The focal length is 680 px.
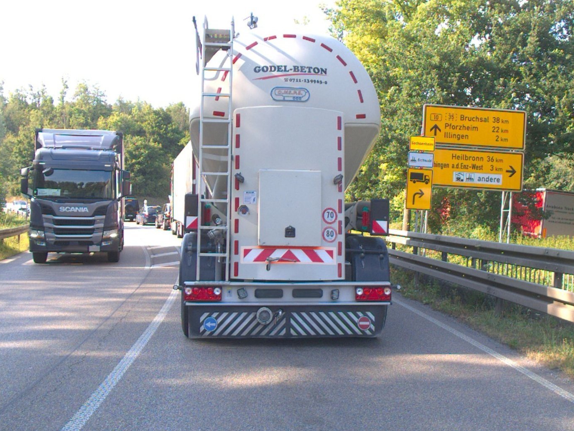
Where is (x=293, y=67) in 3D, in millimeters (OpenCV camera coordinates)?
(76, -1697, 8129)

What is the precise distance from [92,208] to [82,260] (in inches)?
91.1

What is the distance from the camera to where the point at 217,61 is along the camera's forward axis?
10063 millimetres

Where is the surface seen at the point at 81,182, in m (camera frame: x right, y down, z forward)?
(-6.43, -0.99, 21.21)

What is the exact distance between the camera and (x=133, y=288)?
13.5 metres

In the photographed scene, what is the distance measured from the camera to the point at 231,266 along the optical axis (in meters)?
7.83

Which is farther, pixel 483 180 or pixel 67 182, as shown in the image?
pixel 67 182

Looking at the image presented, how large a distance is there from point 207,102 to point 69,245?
40.6ft

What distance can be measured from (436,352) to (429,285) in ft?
15.6

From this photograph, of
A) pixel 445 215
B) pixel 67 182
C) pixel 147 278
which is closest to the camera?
pixel 147 278

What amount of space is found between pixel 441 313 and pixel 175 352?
4.83m

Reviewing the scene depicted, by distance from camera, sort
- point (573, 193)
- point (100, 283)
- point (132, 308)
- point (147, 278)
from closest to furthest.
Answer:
point (132, 308), point (100, 283), point (147, 278), point (573, 193)

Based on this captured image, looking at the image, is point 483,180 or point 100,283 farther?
point 483,180

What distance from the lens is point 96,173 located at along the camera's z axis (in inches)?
838

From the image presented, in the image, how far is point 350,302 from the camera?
25.6 feet

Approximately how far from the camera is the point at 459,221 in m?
27.6

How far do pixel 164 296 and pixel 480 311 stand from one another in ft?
18.1

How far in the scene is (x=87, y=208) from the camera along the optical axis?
19.5 m

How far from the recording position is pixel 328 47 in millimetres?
8300

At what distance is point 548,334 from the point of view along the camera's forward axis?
26.6ft

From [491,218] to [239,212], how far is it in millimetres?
17083

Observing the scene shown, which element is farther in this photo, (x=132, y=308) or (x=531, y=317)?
(x=132, y=308)

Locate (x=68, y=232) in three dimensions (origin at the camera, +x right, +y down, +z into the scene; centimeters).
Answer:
(-624, 47, 1939)
